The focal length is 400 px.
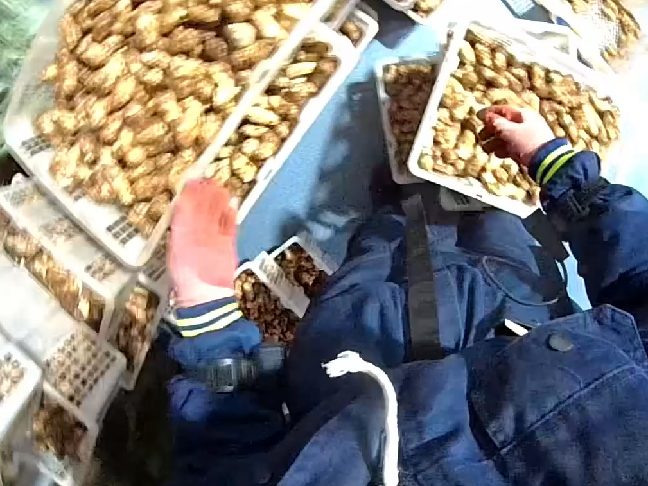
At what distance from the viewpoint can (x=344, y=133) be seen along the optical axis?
47.55 inches

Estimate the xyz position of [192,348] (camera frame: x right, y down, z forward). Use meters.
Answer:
(-0.139, 0.108, 0.385)

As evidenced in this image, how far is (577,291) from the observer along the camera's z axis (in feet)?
1.288

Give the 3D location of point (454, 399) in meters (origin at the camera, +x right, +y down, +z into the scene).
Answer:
(0.071, 0.088, 0.200)

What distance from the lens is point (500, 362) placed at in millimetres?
202

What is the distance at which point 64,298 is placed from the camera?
558 millimetres

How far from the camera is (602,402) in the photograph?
0.477 ft

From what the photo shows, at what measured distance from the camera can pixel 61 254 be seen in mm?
552

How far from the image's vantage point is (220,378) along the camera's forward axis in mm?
377

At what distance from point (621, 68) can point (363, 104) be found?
33.08 inches

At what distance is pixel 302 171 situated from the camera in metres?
1.234

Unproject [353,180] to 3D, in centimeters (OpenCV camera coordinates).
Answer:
(9.6, -20.4, 127.9)

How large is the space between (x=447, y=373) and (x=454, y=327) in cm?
18.3

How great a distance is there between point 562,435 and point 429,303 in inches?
10.73

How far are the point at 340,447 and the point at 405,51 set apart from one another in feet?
3.523

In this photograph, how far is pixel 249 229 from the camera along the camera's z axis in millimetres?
1285
